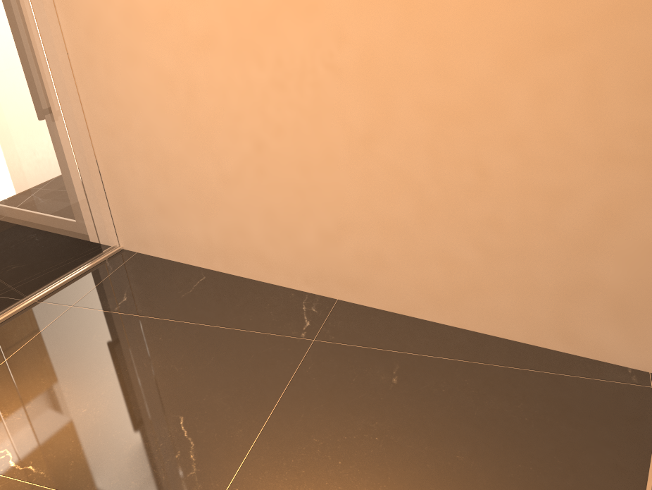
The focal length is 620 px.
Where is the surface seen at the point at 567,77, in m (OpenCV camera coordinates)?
(0.80, -0.55, 2.07)

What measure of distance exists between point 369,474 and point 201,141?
1.75m

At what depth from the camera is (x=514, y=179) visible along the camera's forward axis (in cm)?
232

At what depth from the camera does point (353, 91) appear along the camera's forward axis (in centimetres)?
249

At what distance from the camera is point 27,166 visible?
10.2ft

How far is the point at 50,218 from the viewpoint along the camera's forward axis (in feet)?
10.7

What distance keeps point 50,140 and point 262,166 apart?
1174 mm

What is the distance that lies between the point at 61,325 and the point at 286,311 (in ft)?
3.64

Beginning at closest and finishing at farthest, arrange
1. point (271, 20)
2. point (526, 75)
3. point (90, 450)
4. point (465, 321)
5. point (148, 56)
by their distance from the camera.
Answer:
1. point (526, 75)
2. point (90, 450)
3. point (271, 20)
4. point (465, 321)
5. point (148, 56)

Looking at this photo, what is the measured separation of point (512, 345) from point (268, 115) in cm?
143

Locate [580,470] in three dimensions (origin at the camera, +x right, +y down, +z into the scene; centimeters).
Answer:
(82, 72, 201)

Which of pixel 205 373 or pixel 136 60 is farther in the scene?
pixel 136 60

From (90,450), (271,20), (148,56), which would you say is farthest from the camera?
(148,56)

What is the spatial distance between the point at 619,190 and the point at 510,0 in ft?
2.43

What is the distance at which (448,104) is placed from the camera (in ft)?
7.60

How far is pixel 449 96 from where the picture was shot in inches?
90.4

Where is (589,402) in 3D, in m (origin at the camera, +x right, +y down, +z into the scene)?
(0.96, 0.57, 2.28)

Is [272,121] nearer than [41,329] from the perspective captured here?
Yes

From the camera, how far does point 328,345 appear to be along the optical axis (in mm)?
2713

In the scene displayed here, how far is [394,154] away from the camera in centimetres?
252

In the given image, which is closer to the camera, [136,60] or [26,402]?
[26,402]

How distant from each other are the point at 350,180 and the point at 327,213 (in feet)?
0.72

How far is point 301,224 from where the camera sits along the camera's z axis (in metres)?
2.94
